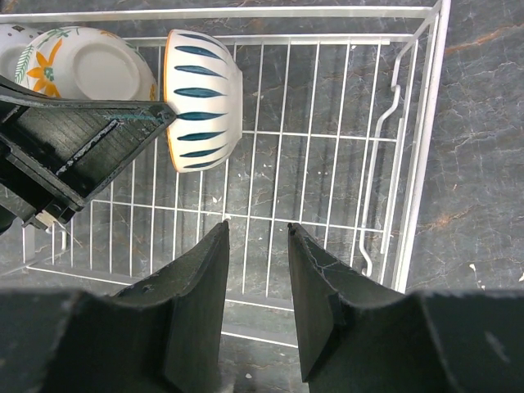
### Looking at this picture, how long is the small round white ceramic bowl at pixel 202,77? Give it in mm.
97 millimeters

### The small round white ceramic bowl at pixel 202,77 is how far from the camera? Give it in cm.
21 centimeters

